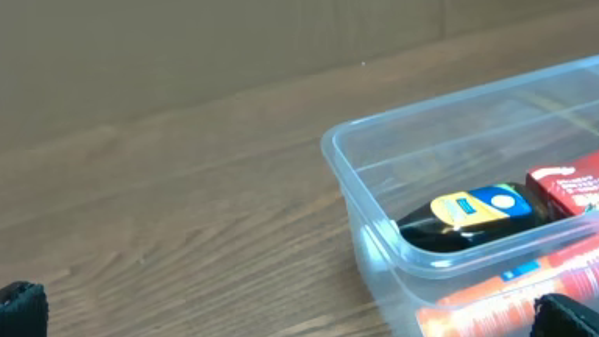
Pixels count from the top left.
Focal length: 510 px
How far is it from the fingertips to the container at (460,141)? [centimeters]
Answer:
Approximately 26.4 centimetres.
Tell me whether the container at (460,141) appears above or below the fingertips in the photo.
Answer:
Above.
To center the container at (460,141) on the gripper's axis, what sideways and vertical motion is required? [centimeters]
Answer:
Right by 11.4 centimetres, down by 7.8 centimetres.
